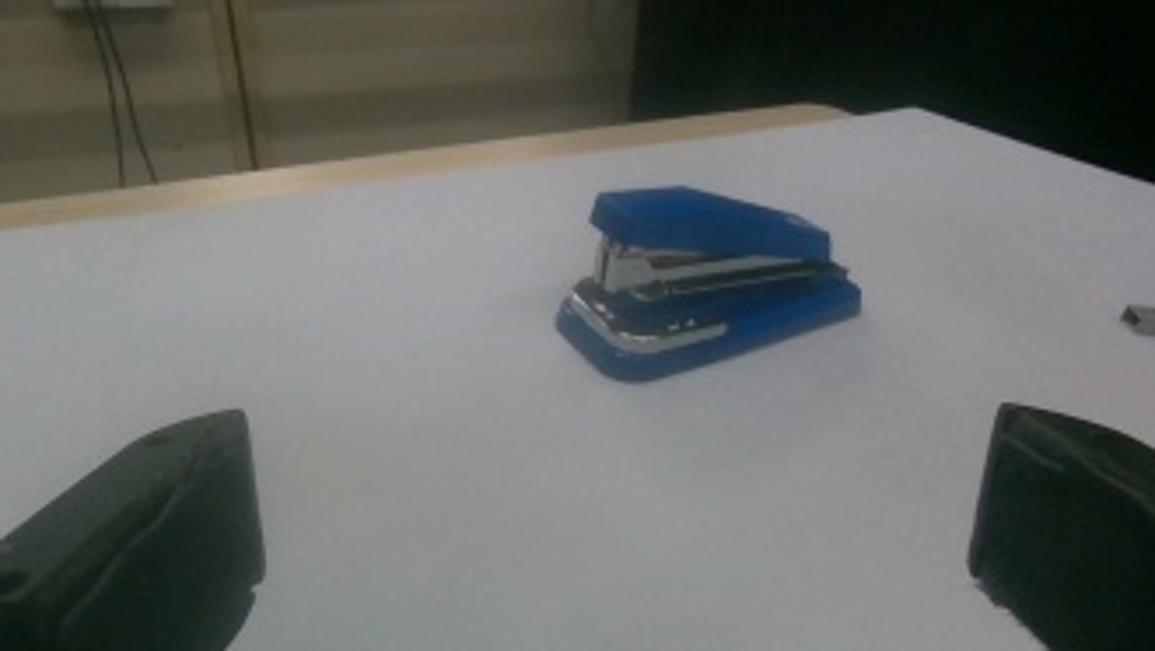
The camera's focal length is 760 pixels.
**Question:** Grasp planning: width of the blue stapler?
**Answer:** 6.6 centimetres

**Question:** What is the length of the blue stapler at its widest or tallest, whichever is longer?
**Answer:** 11.4 centimetres

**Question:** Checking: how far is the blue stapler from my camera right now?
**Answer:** 30.3 centimetres

